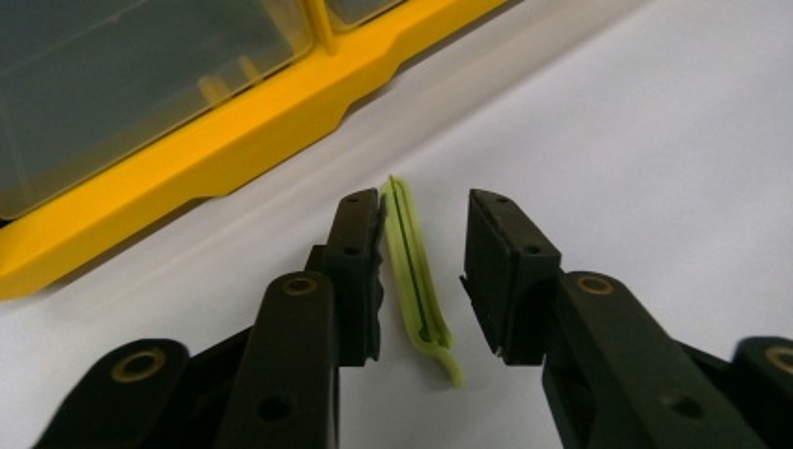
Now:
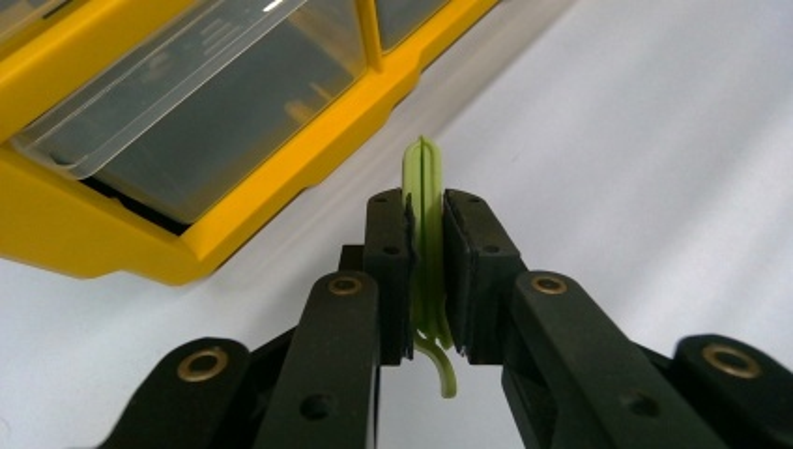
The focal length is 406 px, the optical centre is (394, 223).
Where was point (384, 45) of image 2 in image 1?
[343, 18]
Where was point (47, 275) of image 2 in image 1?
out of view
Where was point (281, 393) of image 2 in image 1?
on the gripper
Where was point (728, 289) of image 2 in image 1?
out of view
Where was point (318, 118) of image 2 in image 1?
[232, 103]
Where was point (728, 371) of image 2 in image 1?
on the gripper
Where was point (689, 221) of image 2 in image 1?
hidden
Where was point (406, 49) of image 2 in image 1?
[378, 29]
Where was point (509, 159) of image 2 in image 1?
hidden
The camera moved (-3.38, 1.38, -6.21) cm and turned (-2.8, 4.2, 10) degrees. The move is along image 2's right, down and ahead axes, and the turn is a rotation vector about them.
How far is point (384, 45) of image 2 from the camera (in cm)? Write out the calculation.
Match in image 1: (343, 18)
Lens distortion: small
Corrected for the turn = (343, 18) rotated by (2.8, -4.2, -10) degrees = (273, 4)
Disparity in x = 273 − 384 = -111 px
Pixels from centre = 273 − 394 = -121 px
Depth = (focal length × move right − pixels from centre × move ahead) ÷ disparity = (406 × (-3.38) − (-121) × (-6.21)) ÷ (-111) = (-1372.28 − 751.41) ÷ (-111) = -2123.69 ÷ (-111) = 19.1 cm
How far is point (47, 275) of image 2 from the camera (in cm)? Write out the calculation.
Match in image 1: out of view, so can't triangulate
Estimated depth ≈ 19.4 cm
